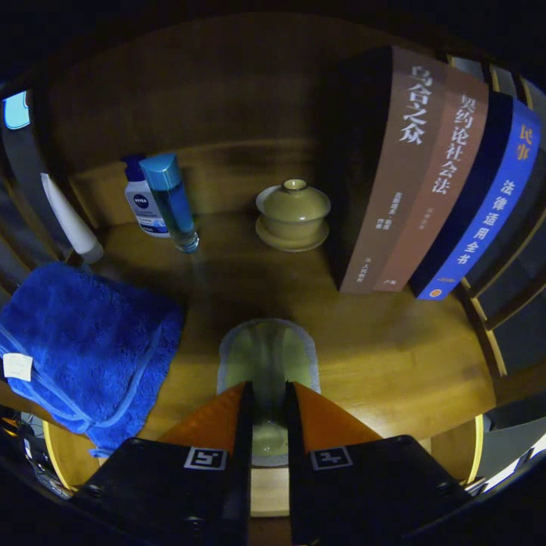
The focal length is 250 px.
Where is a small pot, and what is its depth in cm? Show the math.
Position in the image: (291, 203)
Edges: (261, 217), (330, 208)
Size in the image = √((330 - 261)² + (217 - 208)²) = 70 px
Physical size ≈ 7.5 cm
Depth = focal length · physical size / size in the image = 250 · 7.5 / 70 = 26.8 cm
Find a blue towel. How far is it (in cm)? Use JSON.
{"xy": [95, 328], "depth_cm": 15.9}
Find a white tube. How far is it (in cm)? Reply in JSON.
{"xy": [79, 233], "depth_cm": 24.6}
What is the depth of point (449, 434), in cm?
14.2
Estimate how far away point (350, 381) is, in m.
0.192
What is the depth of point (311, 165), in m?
0.273
